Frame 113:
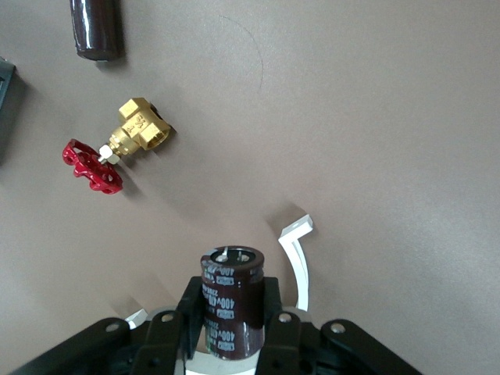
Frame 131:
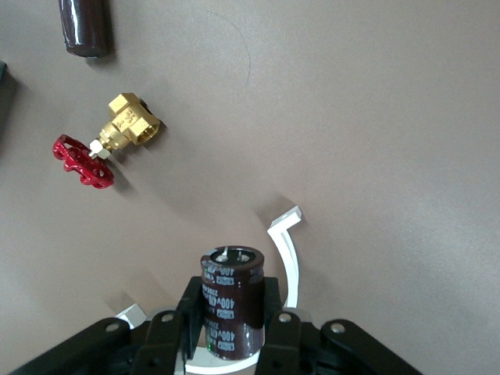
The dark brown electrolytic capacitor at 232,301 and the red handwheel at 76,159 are 0.167 meters apart.
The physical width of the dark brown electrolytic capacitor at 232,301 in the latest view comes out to 0.027 meters.
